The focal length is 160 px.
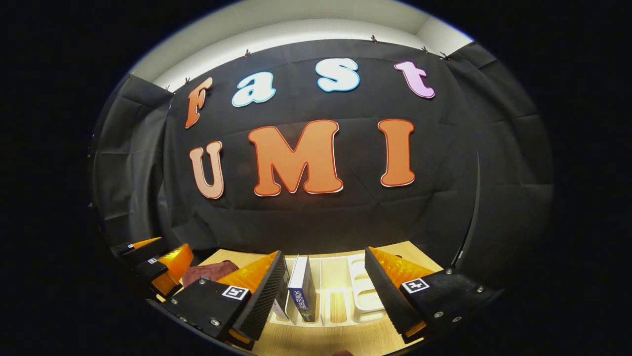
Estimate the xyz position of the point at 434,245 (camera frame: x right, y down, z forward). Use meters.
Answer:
(0.678, 0.415, 0.650)

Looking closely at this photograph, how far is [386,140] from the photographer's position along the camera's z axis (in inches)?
20.87

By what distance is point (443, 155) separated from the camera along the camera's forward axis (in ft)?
1.754

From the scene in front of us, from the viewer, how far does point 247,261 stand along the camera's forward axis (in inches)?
25.21

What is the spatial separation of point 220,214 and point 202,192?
0.505ft

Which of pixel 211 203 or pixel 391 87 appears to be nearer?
pixel 391 87

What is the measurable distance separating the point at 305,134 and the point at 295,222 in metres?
0.399

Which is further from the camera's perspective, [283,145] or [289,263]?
[283,145]

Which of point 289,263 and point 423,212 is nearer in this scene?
point 289,263

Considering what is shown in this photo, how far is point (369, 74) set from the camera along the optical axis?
501 mm

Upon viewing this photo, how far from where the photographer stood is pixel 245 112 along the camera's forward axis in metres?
0.568

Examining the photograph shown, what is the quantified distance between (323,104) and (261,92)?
0.969 ft

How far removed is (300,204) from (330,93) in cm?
51.7

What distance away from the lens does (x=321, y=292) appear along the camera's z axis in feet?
1.366

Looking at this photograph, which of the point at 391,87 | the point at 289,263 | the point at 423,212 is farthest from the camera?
the point at 423,212

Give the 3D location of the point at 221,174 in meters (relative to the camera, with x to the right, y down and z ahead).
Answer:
(-0.415, -0.038, 0.595)

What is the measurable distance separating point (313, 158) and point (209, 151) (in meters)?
0.473

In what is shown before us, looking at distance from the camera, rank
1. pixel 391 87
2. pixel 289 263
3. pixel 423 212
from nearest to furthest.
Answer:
pixel 289 263 < pixel 391 87 < pixel 423 212

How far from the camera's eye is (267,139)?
0.539 meters

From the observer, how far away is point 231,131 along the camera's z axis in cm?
57.5

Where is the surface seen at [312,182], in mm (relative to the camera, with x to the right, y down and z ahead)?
(-18, -1, 576)

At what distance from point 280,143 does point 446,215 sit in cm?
87.7

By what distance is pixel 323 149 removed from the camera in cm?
54.1
